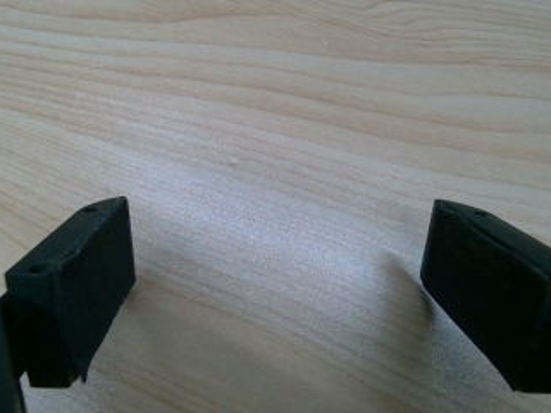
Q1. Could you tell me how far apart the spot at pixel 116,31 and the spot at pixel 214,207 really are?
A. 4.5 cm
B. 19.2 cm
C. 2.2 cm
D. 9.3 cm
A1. D.

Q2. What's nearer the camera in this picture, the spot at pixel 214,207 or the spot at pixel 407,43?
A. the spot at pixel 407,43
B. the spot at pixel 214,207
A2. B.

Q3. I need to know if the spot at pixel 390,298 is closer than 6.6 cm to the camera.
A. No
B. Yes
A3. A.

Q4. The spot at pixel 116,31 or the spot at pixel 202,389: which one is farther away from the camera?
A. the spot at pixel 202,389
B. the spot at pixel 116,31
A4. B.

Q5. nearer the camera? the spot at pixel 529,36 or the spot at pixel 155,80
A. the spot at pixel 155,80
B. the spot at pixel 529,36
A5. A.

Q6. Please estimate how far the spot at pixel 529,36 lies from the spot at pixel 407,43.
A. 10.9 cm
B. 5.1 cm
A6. B.

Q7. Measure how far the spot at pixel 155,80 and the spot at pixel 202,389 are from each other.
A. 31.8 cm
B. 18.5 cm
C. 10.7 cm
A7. C.

